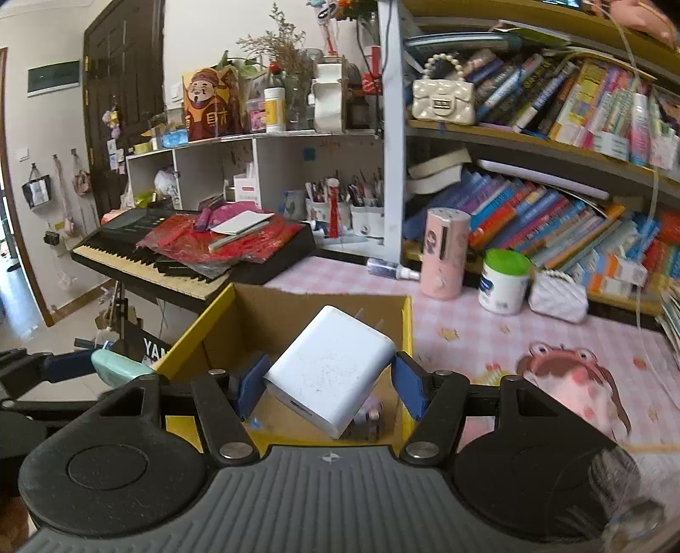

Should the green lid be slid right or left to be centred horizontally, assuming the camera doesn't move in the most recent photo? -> left
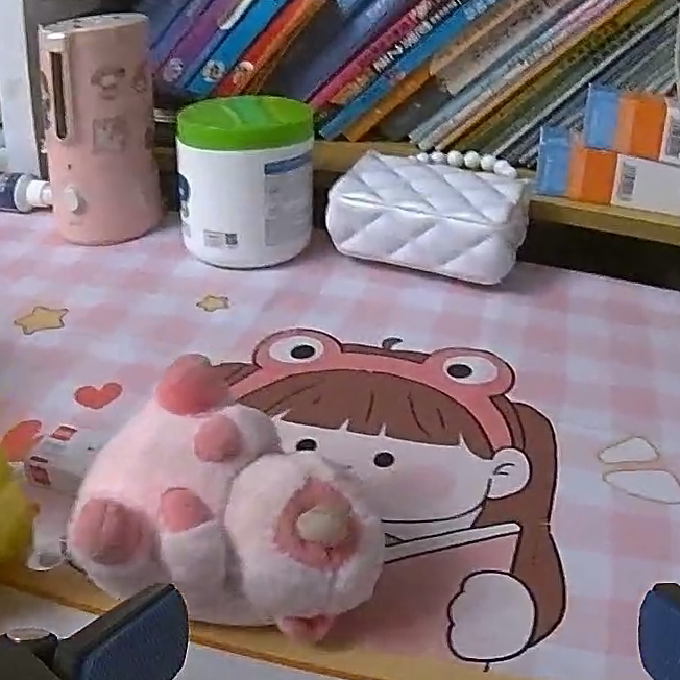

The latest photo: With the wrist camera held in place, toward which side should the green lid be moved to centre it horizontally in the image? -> right
